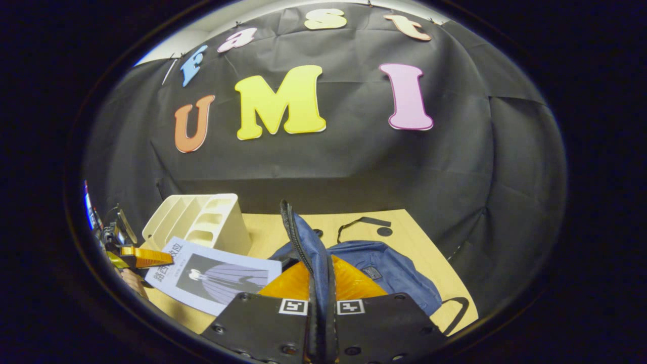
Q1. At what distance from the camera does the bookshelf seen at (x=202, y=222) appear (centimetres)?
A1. ~36.0 cm

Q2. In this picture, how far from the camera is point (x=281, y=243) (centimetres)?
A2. ~50.8 cm

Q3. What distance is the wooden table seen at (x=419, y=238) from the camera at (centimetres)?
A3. ~48.3 cm

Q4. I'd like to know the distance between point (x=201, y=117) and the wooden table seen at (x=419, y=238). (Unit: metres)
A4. ~1.080 m

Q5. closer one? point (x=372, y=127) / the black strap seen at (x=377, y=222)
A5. Point (x=372, y=127)

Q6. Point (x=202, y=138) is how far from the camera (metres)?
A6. ~0.581 m

